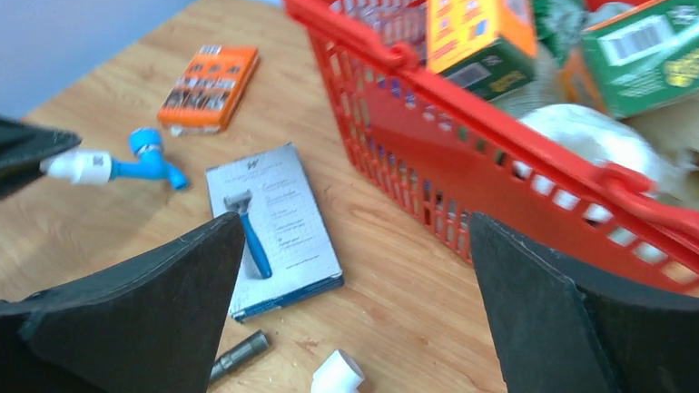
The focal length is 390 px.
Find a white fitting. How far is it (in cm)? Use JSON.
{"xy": [338, 377], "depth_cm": 31.8}
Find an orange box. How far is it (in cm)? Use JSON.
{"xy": [203, 98], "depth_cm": 57.5}
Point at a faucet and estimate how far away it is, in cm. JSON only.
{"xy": [89, 166], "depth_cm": 39.9}
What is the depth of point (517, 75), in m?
0.34
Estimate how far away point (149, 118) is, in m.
0.59
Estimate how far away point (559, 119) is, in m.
0.28
